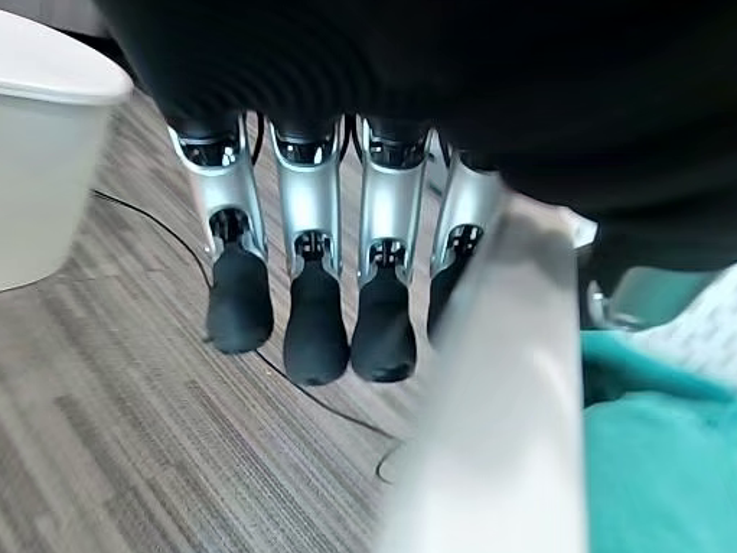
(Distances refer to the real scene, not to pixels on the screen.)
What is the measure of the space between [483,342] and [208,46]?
5.7cm

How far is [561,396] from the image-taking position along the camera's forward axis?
7.0 centimetres

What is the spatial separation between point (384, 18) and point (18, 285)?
895 mm

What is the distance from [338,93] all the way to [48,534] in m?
0.641

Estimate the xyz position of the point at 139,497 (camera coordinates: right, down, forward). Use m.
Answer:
(-0.299, 0.287, 0.554)

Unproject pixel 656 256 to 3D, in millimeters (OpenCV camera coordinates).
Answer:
(48, -3, 78)

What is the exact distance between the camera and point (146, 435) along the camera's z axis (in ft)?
2.057

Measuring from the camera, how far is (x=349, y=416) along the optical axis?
0.797m

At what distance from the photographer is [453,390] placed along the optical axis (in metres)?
0.071

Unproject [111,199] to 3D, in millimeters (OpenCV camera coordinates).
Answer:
(-586, -171, 1049)

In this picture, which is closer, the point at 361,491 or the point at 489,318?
the point at 489,318

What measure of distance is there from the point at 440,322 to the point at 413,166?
34 millimetres

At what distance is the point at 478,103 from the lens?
0.058 m

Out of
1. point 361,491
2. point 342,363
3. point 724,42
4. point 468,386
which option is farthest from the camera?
point 361,491

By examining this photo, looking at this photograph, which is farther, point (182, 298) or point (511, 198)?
point (182, 298)

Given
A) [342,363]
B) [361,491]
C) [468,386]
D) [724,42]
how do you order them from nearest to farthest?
[724,42] → [468,386] → [342,363] → [361,491]

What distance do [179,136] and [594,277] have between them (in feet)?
0.285

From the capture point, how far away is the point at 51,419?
59.3 centimetres

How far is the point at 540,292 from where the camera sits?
3.29 inches

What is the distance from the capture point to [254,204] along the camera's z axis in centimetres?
11.5

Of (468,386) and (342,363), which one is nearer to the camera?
(468,386)

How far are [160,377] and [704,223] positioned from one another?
2.551ft

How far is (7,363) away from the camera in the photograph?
0.636 meters
